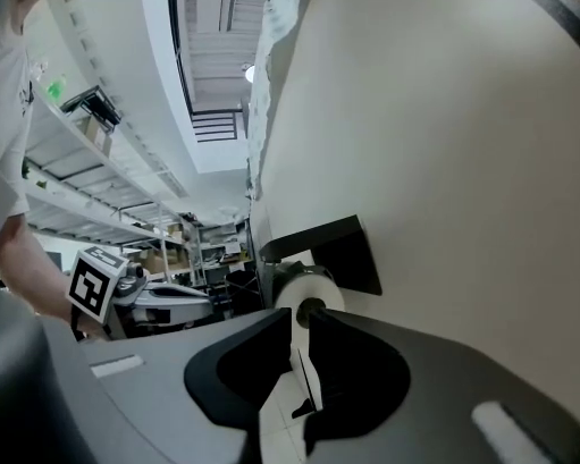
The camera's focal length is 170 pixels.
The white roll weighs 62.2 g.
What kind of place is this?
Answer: a workshop or lab with shelves
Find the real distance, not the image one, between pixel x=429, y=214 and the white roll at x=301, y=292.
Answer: The distance is about 14.2 centimetres.
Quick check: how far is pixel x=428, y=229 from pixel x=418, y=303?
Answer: Looks like 6.8 centimetres.
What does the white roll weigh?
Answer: 62.2 g
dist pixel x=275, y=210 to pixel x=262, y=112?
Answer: Somewhere around 34.6 centimetres.
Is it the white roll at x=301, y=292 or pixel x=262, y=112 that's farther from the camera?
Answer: Pixel x=262, y=112 is deeper.
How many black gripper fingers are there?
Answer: There are two black gripper fingers.
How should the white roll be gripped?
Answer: gently, around its sides
